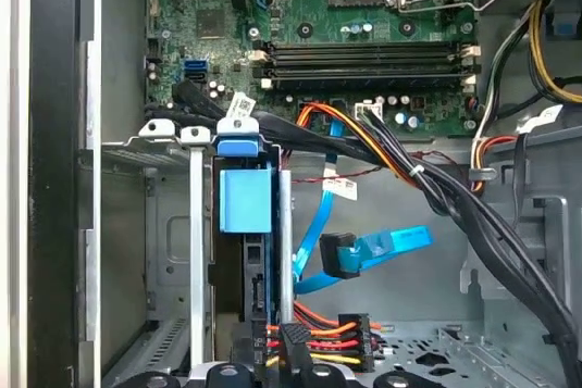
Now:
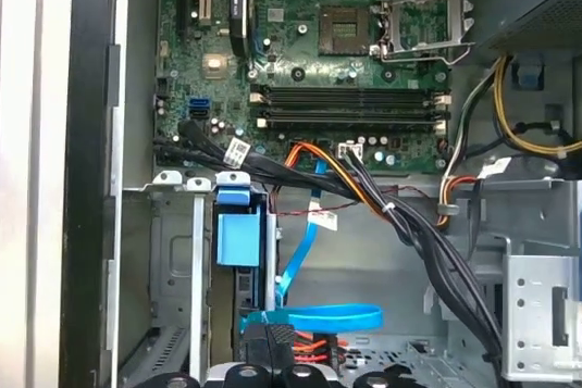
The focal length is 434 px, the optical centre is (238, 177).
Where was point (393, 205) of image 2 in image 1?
[422, 168]
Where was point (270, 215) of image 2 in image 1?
[283, 172]
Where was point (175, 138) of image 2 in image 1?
[169, 105]
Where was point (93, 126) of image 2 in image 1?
[61, 63]
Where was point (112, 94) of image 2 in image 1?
[86, 26]
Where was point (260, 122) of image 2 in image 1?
[265, 82]
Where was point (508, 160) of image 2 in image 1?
[559, 108]
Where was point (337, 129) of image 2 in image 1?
[352, 90]
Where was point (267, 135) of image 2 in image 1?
[272, 99]
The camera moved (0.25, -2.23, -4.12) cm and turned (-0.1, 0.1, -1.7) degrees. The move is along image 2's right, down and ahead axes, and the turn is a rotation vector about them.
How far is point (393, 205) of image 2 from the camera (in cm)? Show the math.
In image 1: (422, 168)
Lens distortion: small
With the camera's turn undone = (422, 168) rotated by (0.1, -0.1, 1.7) degrees = (421, 173)
Parallax in y = 173 - 205 = -32 px
Pixels from centre = 173 - 177 = -4 px
Depth = (focal length * move down - pixels from centre * move ahead) / parallax = (434 * (-2.23) - (-4) * (-4.12)) / (-32) = (-967.82 - 16.48) / (-32) = -984.3 / (-32) = 30.8 cm
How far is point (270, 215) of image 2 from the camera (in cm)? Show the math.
In image 1: (283, 172)
Lens distortion: small
With the camera's turn undone = (283, 172) rotated by (0.1, -0.1, 1.7) degrees = (282, 173)
Parallax in y = 173 - 215 = -42 px
Pixels from centre = 173 - 177 = -4 px
Depth = (focal length * move down - pixels from centre * move ahead) / parallax = (434 * (-2.23) - (-4) * (-4.12)) / (-42) = (-967.82 - 16.48) / (-42) = -984.3 / (-42) = 23.4 cm
